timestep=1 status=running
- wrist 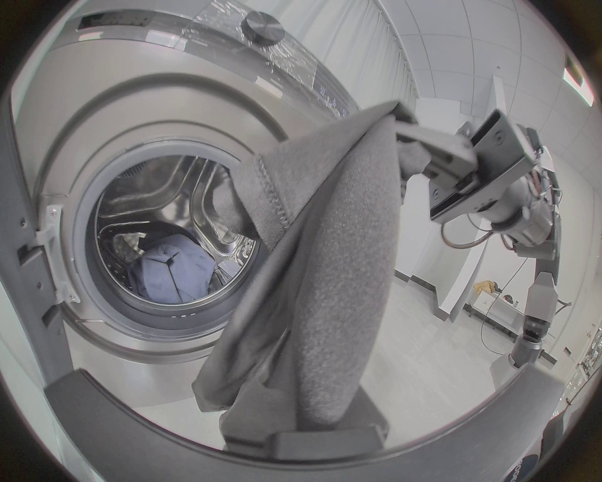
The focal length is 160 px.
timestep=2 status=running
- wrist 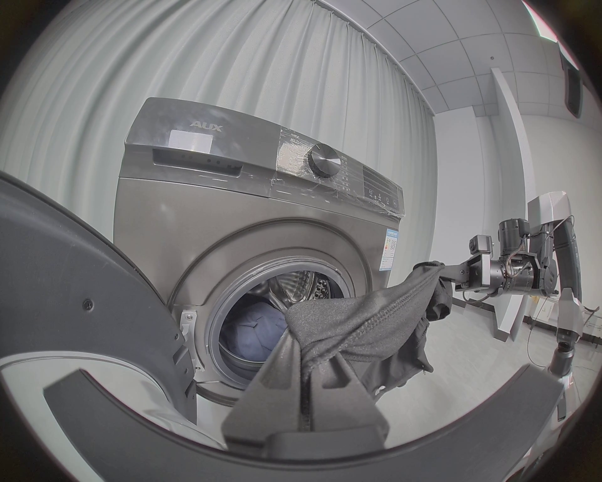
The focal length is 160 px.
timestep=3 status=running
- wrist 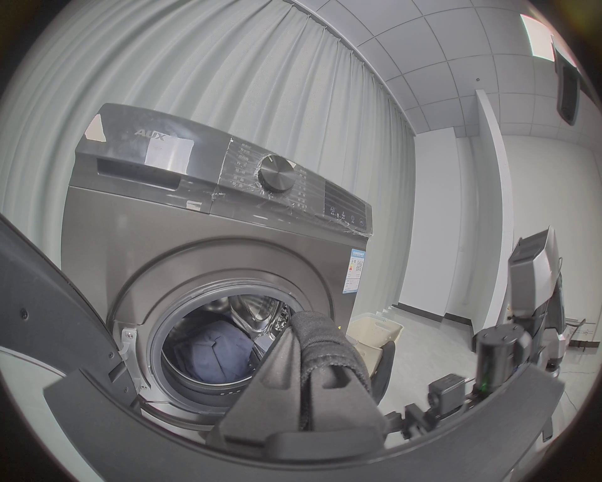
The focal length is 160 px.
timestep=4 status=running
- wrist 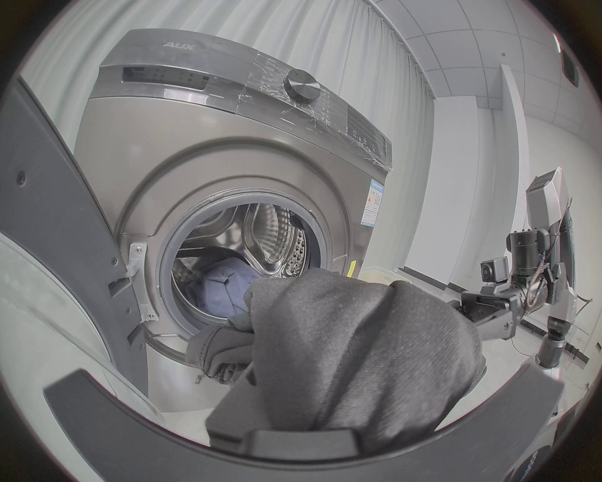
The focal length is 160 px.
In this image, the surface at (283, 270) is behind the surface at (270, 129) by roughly 17.9 inches.
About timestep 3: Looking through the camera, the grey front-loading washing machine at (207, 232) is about 7.8 inches away.
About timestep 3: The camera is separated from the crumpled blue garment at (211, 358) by 14.6 inches.
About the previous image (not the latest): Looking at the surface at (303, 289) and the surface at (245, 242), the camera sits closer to the surface at (245, 242).
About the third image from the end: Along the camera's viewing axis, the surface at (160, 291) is 6.9 inches out.
